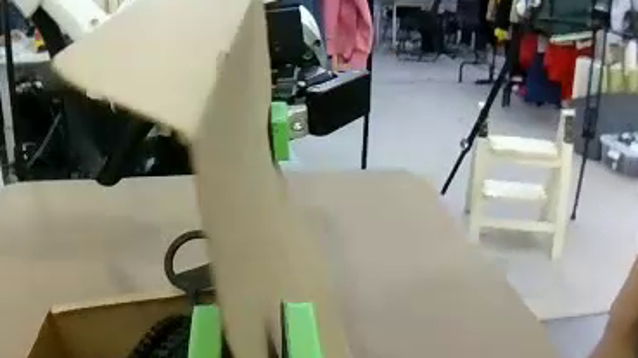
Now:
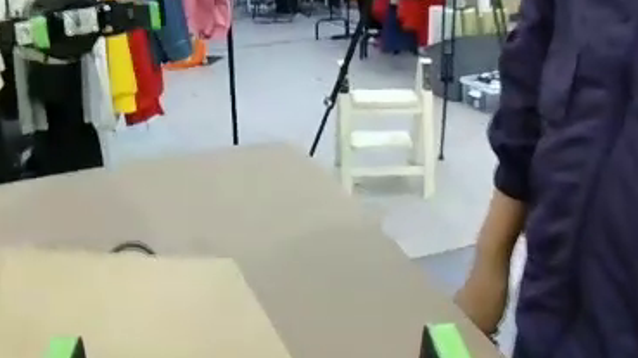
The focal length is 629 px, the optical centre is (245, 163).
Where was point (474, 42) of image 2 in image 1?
[618, 100]
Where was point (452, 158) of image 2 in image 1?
[583, 219]
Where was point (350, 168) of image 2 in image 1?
[478, 217]
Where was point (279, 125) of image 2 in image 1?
[410, 159]
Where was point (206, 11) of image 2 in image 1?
[347, 33]
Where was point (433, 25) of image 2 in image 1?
[578, 78]
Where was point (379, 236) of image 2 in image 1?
[503, 290]
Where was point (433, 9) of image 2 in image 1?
[580, 61]
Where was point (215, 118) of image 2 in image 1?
[347, 149]
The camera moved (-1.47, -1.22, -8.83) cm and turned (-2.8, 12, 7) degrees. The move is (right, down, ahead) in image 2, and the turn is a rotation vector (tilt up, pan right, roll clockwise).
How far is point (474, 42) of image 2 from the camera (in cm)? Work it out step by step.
Same point in image 1: (618, 100)
Lens distortion: too large to triangulate
Estimated depth ≈ 378.5 cm
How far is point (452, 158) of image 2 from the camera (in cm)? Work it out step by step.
Same point in image 1: (583, 219)
Lens distortion: too large to triangulate
Estimated depth ≈ 310.8 cm
